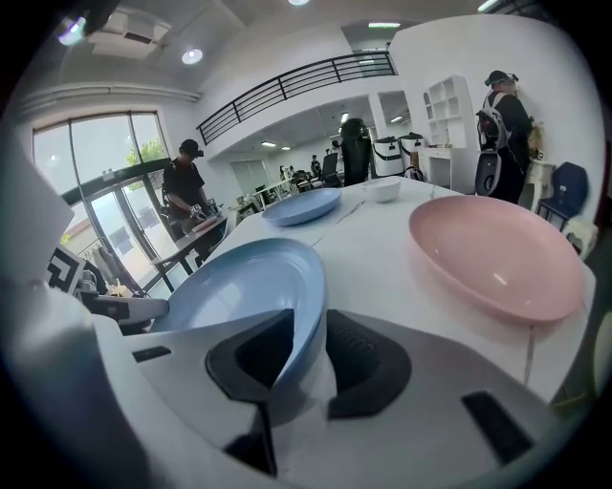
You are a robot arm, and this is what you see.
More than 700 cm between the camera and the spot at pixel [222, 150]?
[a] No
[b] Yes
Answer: [a] No
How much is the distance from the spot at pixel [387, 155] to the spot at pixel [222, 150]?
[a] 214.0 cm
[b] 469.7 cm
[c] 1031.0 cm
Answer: [b] 469.7 cm
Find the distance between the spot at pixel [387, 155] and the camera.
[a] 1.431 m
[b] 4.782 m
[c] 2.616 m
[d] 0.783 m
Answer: [c] 2.616 m
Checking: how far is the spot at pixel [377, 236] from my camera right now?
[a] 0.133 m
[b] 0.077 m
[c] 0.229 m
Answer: [c] 0.229 m
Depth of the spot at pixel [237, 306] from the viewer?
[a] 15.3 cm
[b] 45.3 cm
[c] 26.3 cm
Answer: [a] 15.3 cm
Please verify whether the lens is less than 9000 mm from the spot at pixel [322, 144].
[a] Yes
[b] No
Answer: [a] Yes
